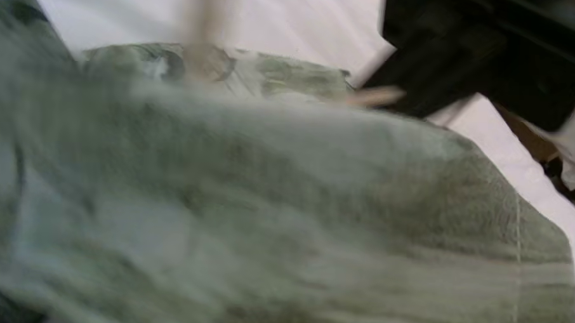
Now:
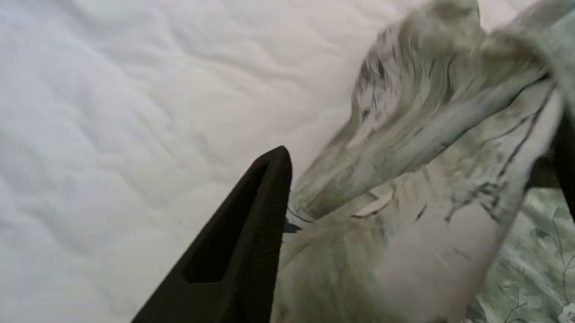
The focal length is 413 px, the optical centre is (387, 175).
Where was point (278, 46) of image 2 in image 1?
out of view
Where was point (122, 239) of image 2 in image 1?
out of view
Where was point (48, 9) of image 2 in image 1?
out of view
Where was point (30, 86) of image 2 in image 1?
out of view
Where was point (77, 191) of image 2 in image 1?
out of view
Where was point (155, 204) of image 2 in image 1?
out of view
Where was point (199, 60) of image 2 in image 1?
out of view
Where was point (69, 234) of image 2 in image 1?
out of view
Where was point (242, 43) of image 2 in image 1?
out of view
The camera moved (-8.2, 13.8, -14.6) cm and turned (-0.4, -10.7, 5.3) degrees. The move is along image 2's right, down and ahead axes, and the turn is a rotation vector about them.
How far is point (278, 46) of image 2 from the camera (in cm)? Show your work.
In image 1: out of view, so can't triangulate
Estimated depth: about 44.2 cm
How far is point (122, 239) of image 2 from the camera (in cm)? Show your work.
In image 1: out of view, so can't triangulate
Estimated depth: about 33.5 cm
